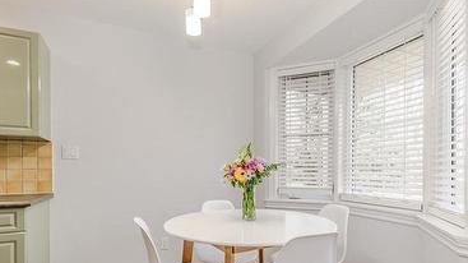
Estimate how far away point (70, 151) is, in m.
2.547
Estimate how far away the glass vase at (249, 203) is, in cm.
198.1
